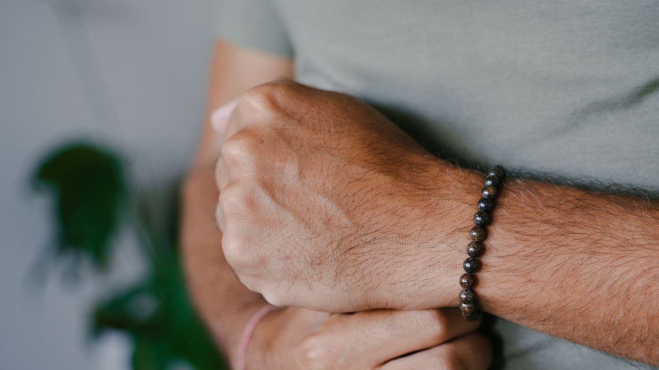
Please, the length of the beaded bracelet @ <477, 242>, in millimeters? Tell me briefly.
Best guess, 60 mm.
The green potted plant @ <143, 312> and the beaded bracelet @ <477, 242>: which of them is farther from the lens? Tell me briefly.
The green potted plant, by depth.
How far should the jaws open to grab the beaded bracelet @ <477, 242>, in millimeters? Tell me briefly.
About 6 mm across.
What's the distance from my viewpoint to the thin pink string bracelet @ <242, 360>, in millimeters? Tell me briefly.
Looks like 380 mm.
